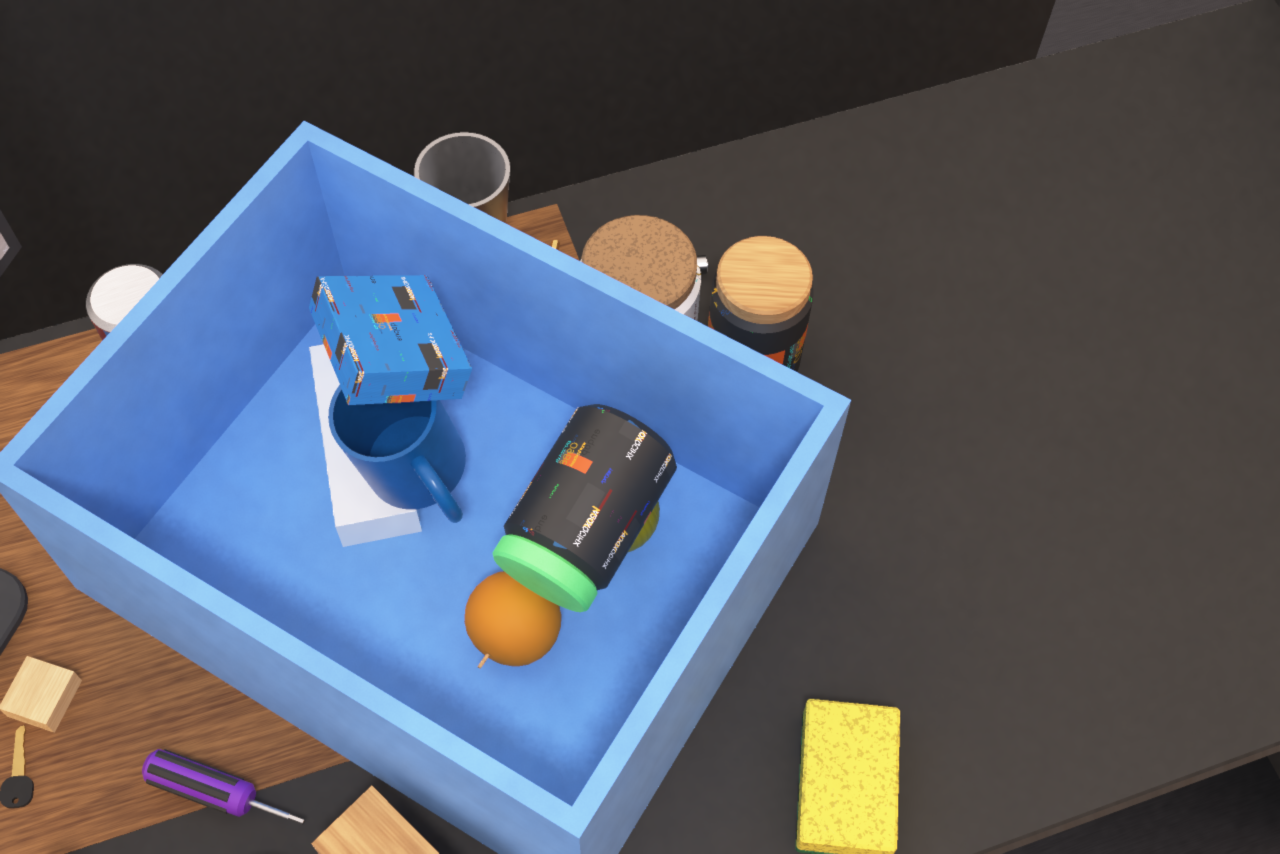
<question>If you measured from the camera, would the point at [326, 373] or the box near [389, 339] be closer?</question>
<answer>the box near [389, 339]</answer>
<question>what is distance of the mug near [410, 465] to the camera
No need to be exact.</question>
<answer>roughly 95cm</answer>
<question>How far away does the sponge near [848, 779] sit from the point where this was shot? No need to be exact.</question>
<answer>roughly 94cm</answer>
